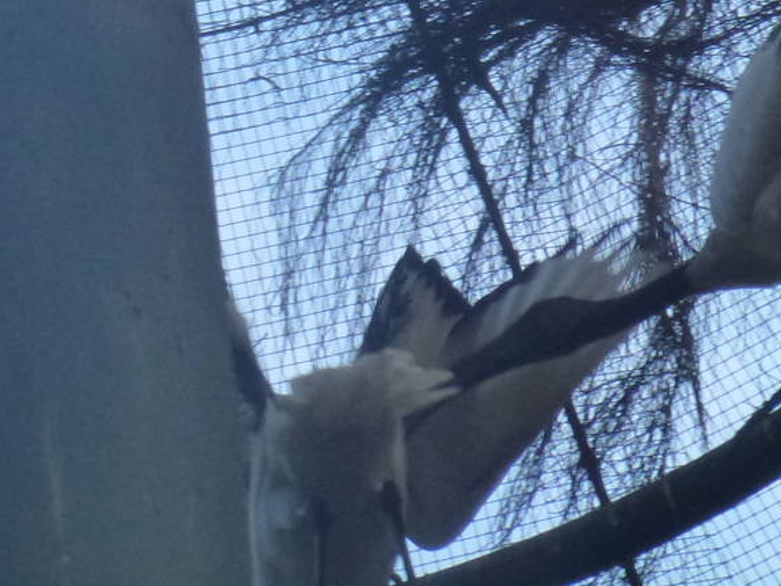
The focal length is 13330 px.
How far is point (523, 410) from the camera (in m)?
10.985
